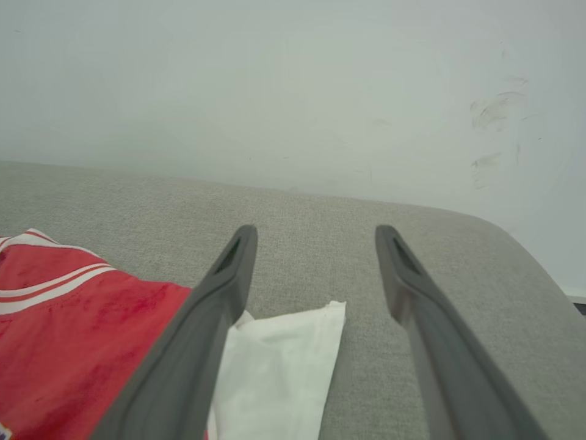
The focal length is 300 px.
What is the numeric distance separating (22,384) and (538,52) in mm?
696

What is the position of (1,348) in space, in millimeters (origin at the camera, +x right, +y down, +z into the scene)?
(-179, 79, 185)

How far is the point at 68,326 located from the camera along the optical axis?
7.72 inches

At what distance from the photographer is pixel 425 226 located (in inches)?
14.43

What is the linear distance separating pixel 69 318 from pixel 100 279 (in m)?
0.030

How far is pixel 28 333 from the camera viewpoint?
0.628ft

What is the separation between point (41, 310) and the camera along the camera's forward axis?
0.202m

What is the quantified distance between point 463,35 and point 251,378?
536mm

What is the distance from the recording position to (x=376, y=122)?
1.688ft

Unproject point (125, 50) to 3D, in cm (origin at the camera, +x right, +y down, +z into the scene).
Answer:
(-28.2, -28.6, 50.7)

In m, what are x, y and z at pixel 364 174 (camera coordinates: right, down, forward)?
(0.140, -0.089, 0.569)

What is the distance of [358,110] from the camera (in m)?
0.508

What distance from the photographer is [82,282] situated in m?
0.214

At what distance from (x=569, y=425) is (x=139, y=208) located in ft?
1.388

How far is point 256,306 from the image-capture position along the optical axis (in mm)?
239

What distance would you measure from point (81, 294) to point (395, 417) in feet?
0.729

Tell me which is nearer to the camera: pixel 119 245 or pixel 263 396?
pixel 263 396

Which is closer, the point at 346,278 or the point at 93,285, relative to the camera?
the point at 93,285

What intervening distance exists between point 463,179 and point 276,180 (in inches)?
14.24

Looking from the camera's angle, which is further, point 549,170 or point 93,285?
point 549,170

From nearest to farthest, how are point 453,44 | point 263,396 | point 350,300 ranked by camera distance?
point 263,396 → point 350,300 → point 453,44

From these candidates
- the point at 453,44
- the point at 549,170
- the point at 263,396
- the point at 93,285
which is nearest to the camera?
the point at 263,396

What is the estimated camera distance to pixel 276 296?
9.80 inches
